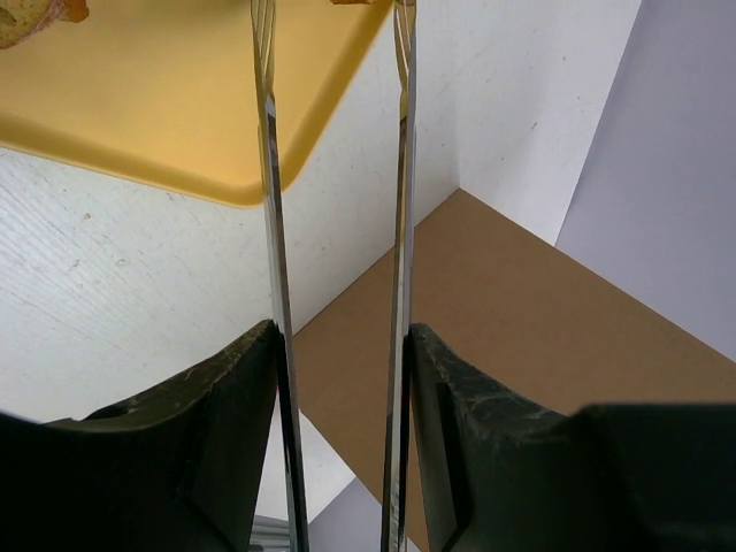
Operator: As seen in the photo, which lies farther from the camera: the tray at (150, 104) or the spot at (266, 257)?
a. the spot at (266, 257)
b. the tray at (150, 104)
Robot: a.
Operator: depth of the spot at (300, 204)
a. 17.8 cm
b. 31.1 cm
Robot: b.
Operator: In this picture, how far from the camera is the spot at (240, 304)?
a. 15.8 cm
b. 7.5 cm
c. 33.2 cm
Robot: c.
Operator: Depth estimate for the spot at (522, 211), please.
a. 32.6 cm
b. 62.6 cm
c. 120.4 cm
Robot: b.
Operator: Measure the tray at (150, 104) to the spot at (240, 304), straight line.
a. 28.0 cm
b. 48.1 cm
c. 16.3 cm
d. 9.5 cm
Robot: c.
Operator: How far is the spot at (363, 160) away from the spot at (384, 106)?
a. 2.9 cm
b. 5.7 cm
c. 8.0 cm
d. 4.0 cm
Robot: d.
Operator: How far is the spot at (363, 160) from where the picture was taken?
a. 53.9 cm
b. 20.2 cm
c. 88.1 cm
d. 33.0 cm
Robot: d.
